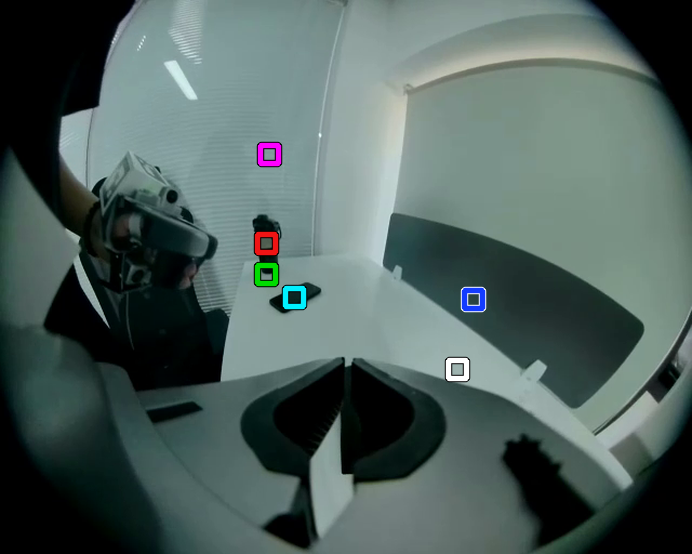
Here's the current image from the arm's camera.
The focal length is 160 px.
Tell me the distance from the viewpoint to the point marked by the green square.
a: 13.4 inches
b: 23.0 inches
b
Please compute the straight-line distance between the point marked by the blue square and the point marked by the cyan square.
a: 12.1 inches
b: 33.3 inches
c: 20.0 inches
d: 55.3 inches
c
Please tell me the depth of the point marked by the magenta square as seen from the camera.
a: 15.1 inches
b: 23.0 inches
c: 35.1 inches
b
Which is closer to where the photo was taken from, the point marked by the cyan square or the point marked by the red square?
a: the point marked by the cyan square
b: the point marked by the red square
a
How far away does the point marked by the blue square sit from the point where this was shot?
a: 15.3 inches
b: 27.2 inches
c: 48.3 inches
a
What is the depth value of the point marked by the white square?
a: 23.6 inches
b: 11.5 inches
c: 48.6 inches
b
